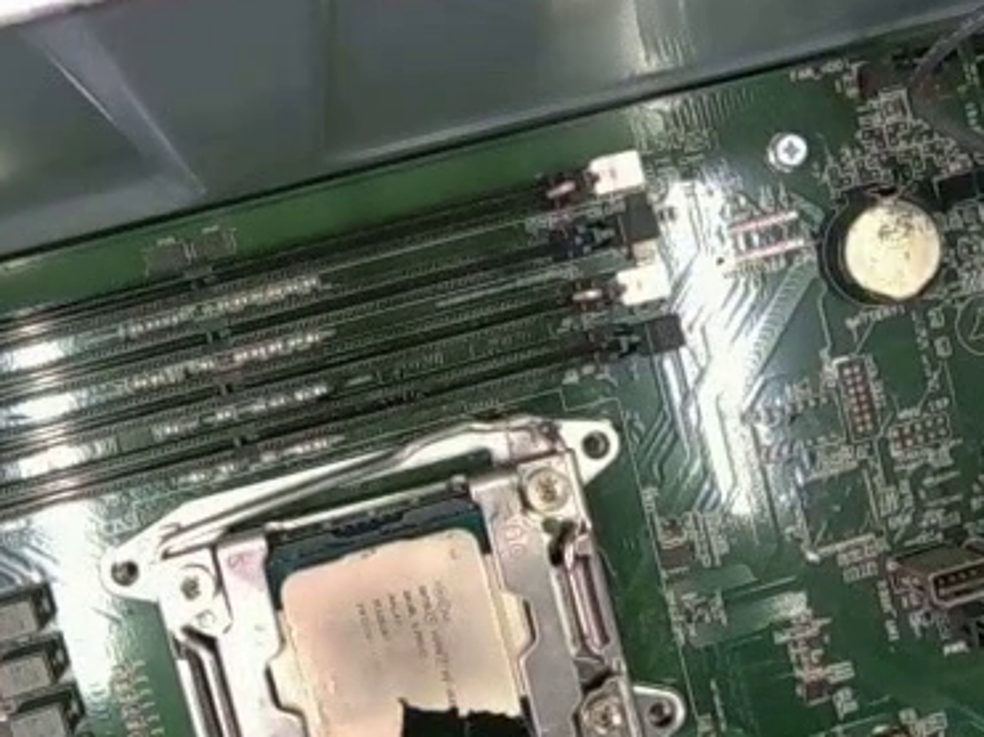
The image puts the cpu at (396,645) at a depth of 20.0 centimeters.
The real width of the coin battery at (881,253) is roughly 2.4 centimeters.
